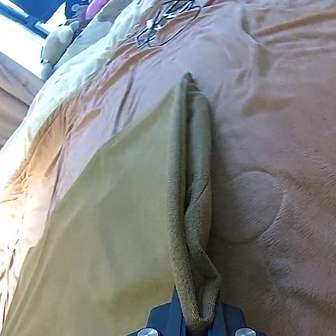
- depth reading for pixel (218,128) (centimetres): 20.7
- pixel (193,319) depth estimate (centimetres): 8.5
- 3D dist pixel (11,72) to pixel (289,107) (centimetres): 149.8
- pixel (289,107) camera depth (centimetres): 16.2
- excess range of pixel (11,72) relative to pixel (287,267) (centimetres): 110.7
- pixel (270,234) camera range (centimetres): 12.9
